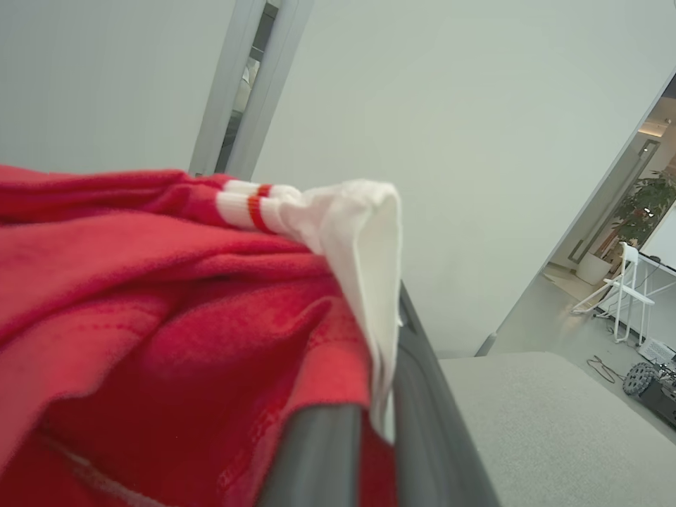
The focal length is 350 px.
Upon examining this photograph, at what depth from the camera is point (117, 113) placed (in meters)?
0.44

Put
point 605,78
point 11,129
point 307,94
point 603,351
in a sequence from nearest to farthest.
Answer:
point 11,129, point 307,94, point 605,78, point 603,351

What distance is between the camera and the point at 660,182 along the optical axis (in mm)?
3563

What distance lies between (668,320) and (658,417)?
4.815ft

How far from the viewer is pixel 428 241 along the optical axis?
787 mm

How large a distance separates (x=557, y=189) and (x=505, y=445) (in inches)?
28.83

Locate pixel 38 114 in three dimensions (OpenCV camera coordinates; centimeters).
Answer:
(-34.4, -16.0, 40.5)

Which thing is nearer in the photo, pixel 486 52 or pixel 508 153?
pixel 486 52

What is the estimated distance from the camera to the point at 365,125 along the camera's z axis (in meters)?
0.58

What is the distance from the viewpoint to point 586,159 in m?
0.89

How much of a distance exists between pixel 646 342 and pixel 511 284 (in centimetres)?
268.8

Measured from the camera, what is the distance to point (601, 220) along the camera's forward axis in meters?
4.07

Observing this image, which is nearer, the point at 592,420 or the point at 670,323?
the point at 592,420

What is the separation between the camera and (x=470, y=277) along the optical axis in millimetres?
934

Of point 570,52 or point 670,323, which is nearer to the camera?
point 570,52

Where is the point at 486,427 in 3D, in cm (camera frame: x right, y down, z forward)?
(21.2, 24.8, 47.4)

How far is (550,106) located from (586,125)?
0.591ft

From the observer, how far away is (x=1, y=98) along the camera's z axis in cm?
38.4

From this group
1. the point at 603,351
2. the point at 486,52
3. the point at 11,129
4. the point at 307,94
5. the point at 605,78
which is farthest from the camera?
the point at 603,351

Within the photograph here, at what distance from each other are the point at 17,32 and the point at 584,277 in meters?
5.27

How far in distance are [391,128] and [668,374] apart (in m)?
2.25

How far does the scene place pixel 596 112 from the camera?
2.632 ft

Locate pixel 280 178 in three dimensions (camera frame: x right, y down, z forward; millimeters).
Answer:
(-92, -122, 571)
